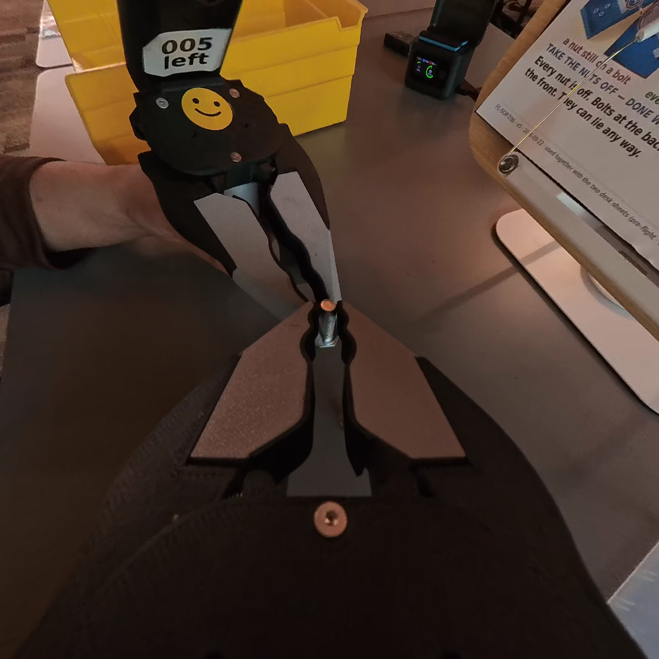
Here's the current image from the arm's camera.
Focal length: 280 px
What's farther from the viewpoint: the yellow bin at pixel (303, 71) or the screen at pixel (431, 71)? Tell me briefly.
The screen is further.
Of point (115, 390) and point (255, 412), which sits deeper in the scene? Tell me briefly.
The more distant is point (115, 390).
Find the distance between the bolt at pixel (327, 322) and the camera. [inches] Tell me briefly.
I'd say 6 inches.
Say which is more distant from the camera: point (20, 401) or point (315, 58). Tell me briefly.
Point (315, 58) is the more distant one.
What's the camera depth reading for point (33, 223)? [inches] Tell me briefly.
It's about 9 inches away.
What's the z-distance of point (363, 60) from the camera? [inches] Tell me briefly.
17 inches.
